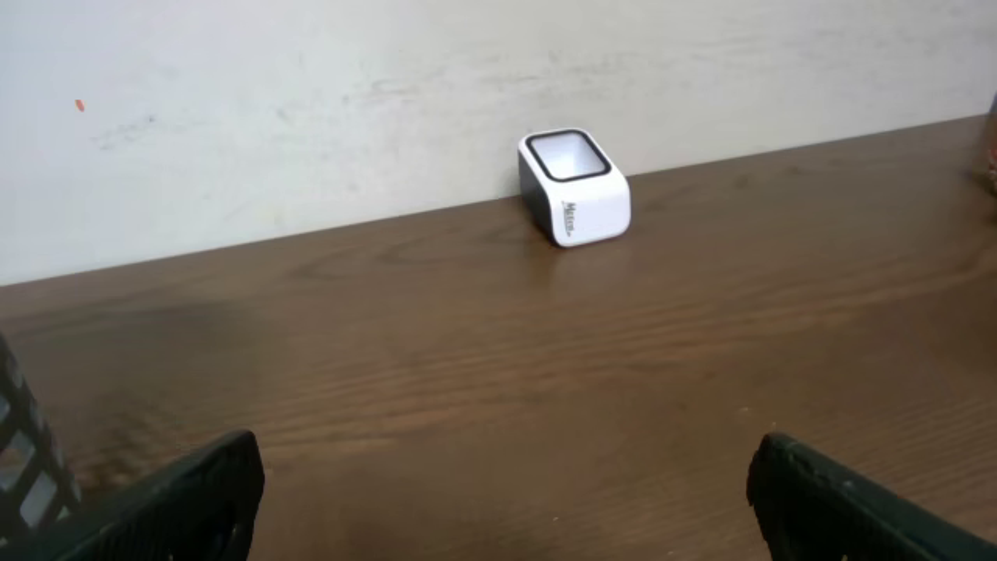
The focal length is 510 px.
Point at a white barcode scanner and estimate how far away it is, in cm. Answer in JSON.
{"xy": [572, 184], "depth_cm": 49.6}
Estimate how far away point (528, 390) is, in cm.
34.7
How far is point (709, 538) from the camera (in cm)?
25.0
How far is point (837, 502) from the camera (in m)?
0.071
